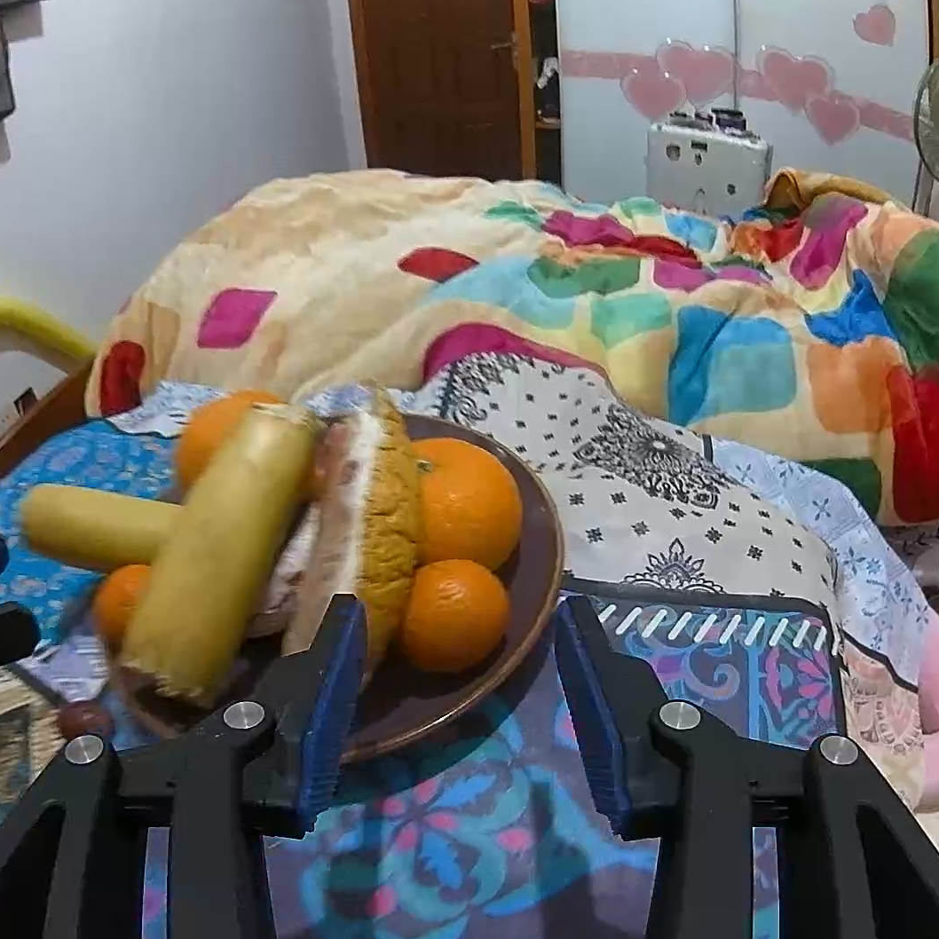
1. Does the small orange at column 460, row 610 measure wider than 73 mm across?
No
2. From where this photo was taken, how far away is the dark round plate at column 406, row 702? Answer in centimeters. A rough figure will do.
16 cm
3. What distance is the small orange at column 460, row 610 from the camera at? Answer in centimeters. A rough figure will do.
16 cm
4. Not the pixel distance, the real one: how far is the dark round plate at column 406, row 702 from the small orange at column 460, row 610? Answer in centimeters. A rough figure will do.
4 cm
